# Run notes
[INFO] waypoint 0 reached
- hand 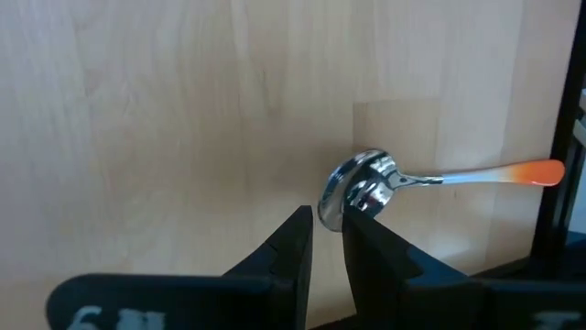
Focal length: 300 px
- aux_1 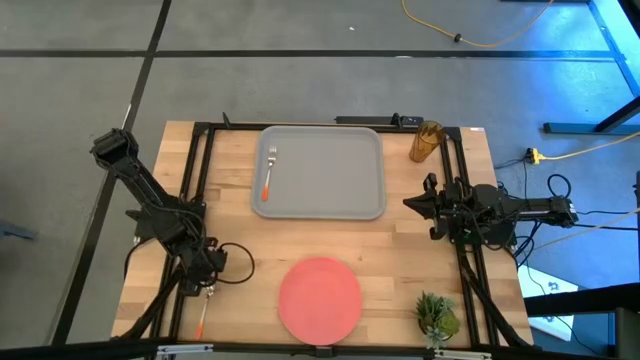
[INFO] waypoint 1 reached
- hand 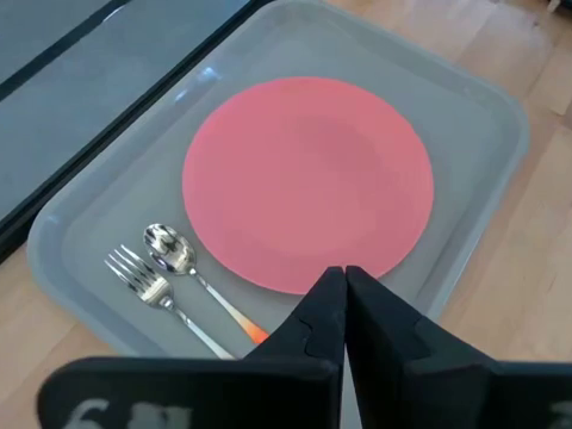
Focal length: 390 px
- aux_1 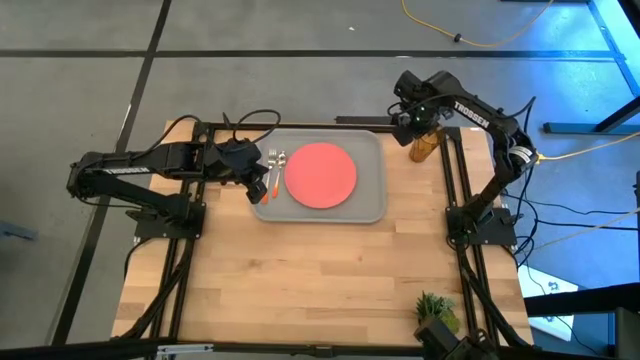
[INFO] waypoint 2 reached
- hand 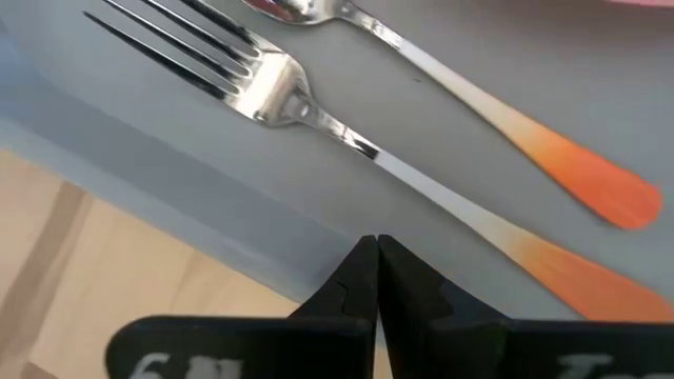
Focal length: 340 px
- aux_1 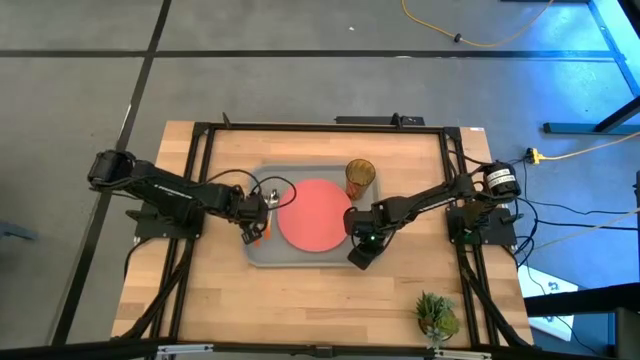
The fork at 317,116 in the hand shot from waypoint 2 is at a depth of 120 mm.
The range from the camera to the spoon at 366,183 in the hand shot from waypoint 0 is 138 mm.
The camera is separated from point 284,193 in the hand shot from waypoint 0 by 131 mm.
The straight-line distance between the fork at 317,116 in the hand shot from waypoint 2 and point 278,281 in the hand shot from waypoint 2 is 61 mm.
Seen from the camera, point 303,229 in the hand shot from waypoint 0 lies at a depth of 84 mm.
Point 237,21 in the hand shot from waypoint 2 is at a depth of 120 mm.
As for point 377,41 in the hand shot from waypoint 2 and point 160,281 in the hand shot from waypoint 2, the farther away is point 160,281 in the hand shot from waypoint 2.
